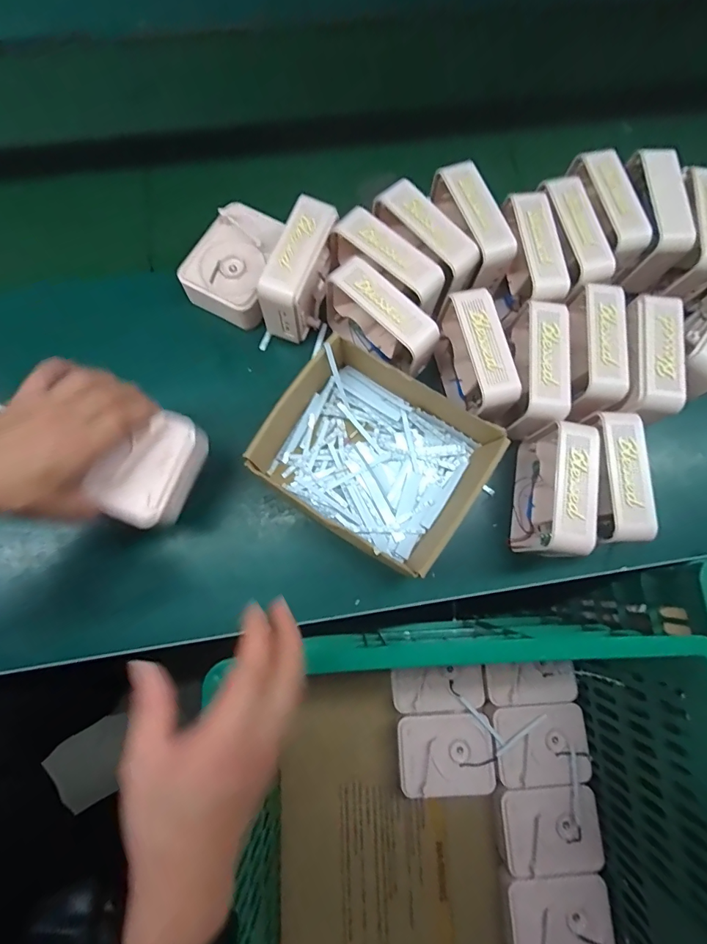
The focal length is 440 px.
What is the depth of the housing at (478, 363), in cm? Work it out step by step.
Edge pixels: (453, 293), (496, 421)
True size ≈ 14.9 cm
Apparent size = √((496 − 453)² + (421 − 293)²) = 135 px
Depth = focal length × true size ÷ apparent size = 440 × 14.9 ÷ 135 = 48.6 cm
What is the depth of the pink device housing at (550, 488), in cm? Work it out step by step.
Edge pixels: (561, 421), (557, 555)
True size ≈ 14.0 cm
Apparent size = √((561 − 557)² + (555 − 421)²) = 134 px
Depth = focal length × true size ÷ apparent size = 440 × 14.0 ÷ 134 = 46.0 cm
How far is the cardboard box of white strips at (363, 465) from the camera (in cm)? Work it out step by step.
Edge pixels: (282, 395), (467, 514)
True size ≈ 24.0 cm
Apparent size = √((467 − 282)² + (514 − 395)²) = 220 px
Depth = focal length × true size ÷ apparent size = 440 × 24.0 ÷ 220 = 48.0 cm
